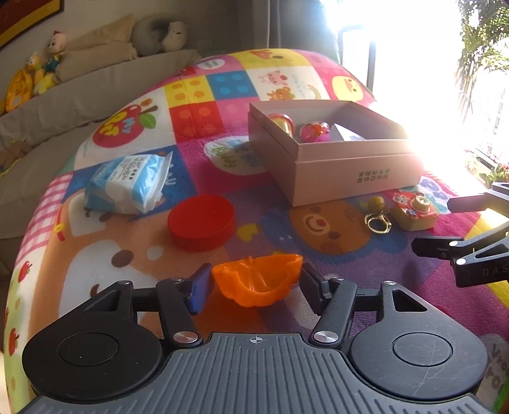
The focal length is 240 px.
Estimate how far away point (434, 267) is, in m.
0.172
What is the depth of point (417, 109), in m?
1.845
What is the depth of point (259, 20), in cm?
71.1
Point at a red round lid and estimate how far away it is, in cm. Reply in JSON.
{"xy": [202, 222], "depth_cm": 20.9}
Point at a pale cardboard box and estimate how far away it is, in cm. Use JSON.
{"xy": [317, 171], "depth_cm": 22.6}
